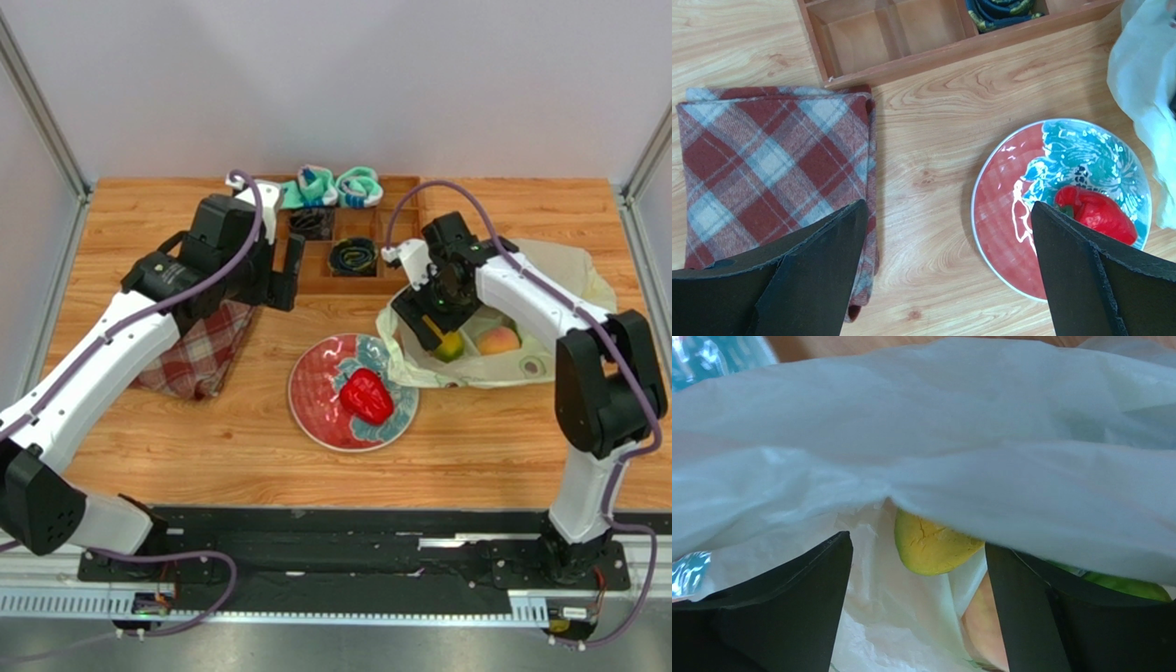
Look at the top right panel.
Question: How far does the plaid cloth at (773, 160) sit to either side of the jaws?
(A) right: 19.8 cm (B) left: 19.8 cm
Answer: B

Question: Robot self-check: advance 6.9 cm in gripper direction; still short of the plaid cloth at (773, 160)?
(A) No (B) Yes
Answer: B

